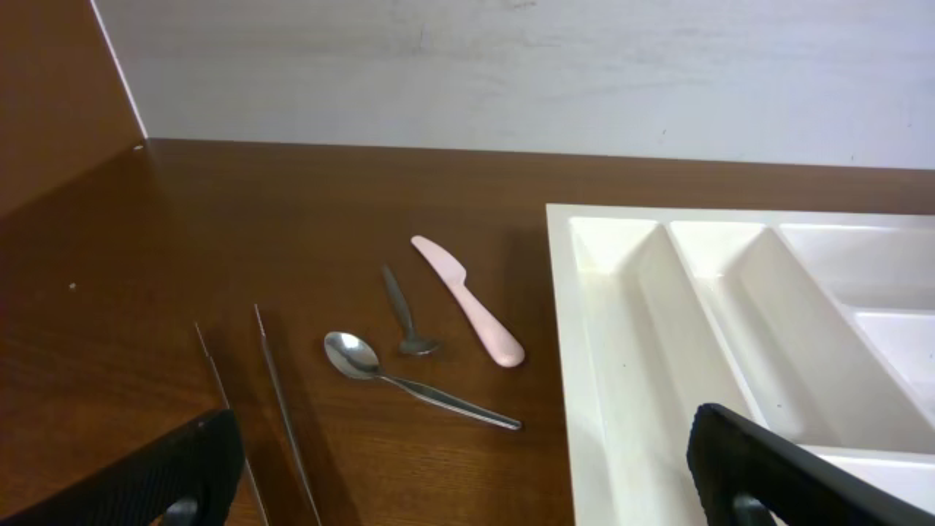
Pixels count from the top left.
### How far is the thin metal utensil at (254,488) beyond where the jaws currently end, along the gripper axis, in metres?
0.102 m.

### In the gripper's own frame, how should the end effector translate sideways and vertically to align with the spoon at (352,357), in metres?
Left: 0.080 m; down: 0.129 m.

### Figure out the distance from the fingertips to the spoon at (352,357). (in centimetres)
24.7 cm.

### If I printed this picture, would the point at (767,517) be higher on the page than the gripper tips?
No.

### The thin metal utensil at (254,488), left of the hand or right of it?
Left.

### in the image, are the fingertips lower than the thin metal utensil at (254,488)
No.

